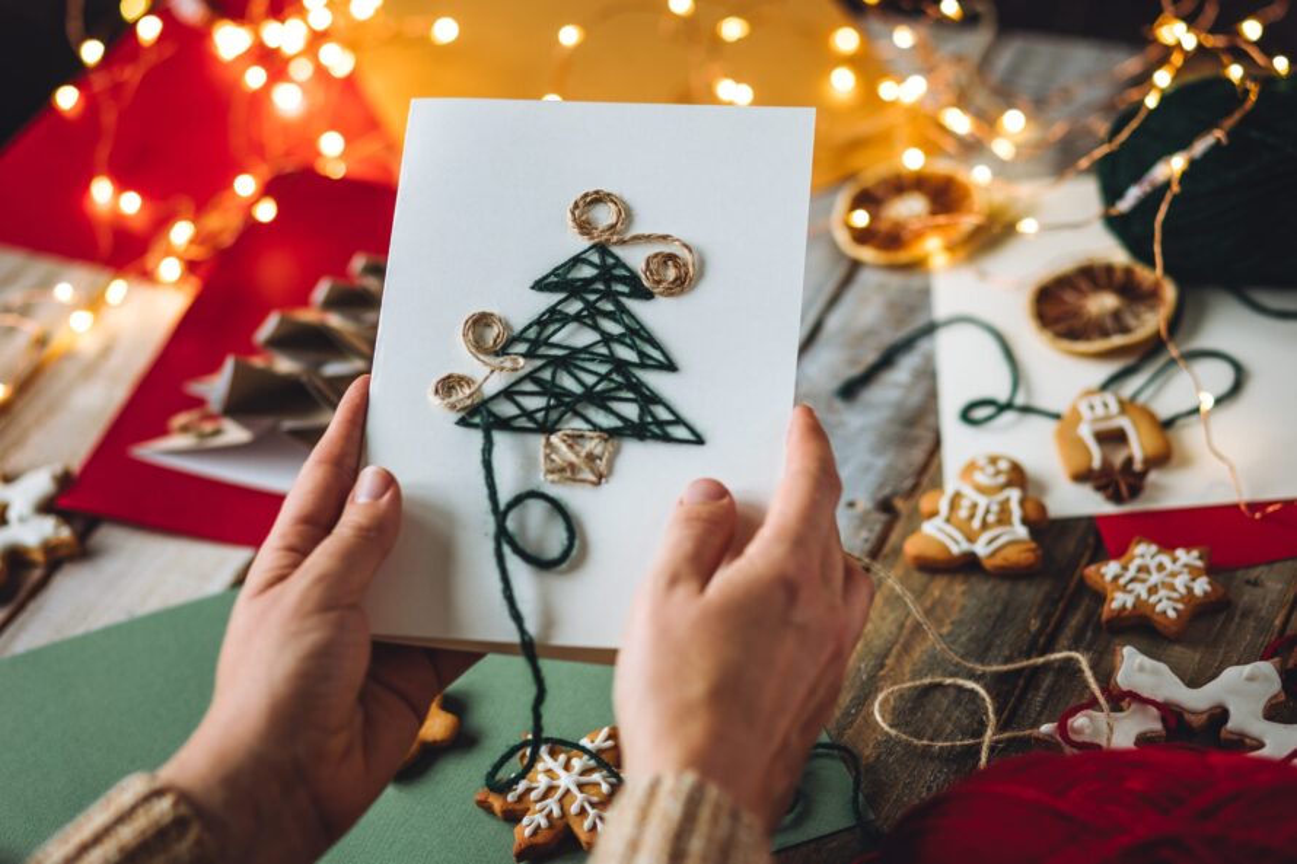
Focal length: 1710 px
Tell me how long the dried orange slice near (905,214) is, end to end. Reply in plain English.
A ruler laid along the dried orange slice near (905,214) would read about 7 cm.

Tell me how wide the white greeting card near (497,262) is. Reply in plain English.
Side to side, the width of the white greeting card near (497,262) is about 15 cm.

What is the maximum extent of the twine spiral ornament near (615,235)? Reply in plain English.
In the real world, the longest dimension of the twine spiral ornament near (615,235) is about 5 cm.

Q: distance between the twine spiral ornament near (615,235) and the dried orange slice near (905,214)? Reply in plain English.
The estimated distance from the dried orange slice near (905,214) to the twine spiral ornament near (615,235) is 25 cm.

